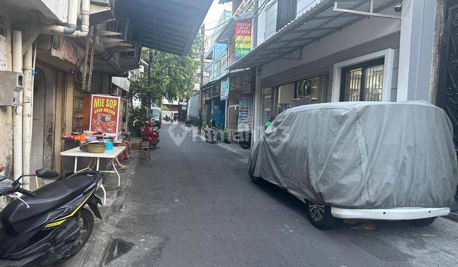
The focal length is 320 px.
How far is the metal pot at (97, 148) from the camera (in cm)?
569.5
